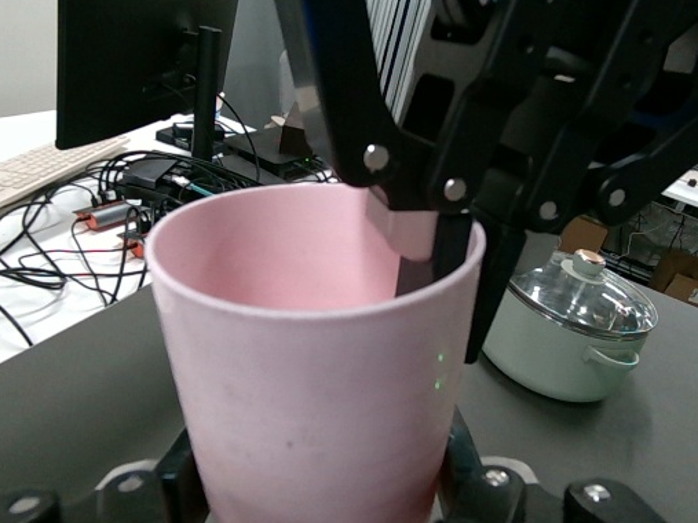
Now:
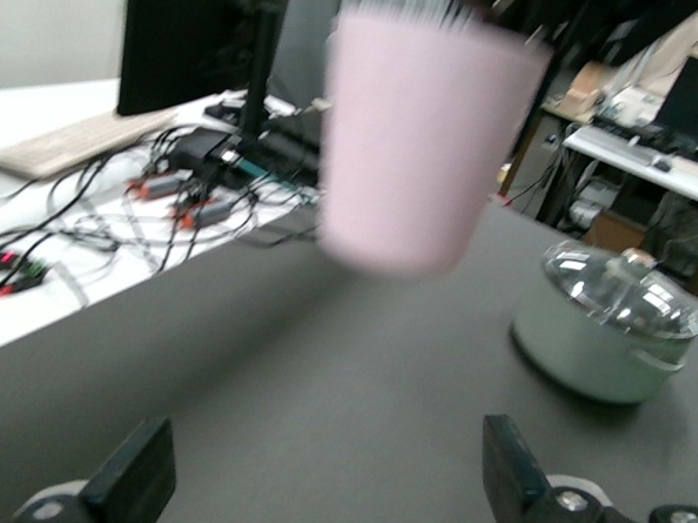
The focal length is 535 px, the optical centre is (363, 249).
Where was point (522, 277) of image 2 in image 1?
hidden
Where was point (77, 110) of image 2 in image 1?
[22, 143]
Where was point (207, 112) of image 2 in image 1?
[158, 136]
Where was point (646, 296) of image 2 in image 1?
[600, 294]
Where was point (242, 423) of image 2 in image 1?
hidden
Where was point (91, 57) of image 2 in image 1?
[40, 85]
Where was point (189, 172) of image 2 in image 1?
[138, 201]
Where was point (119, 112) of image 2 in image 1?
[57, 145]
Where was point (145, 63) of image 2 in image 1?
[83, 92]
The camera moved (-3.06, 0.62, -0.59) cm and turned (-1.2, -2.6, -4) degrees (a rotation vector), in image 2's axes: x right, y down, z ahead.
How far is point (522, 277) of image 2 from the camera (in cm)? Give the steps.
Same point in image 1: hidden, so can't triangulate
Depth ≈ 103.2 cm
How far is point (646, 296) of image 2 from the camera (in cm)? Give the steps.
Same point in image 1: (600, 294)
Lens distortion: small
Without the rotation = (600, 294) rotated by (1.2, 2.6, 4) degrees = (626, 301)
Parallax in x = 626 − 646 = -20 px
Pixels from centre = 626 − 363 = 263 px
Depth = (focal length × move right − pixels from centre × move ahead) ÷ parallax = (535 × (-3.06) − 263 × (-0.59)) ÷ (-20) = (-1637.1 − (-155.17)) ÷ (-20) = -1481.93 ÷ (-20) = 74.1 cm
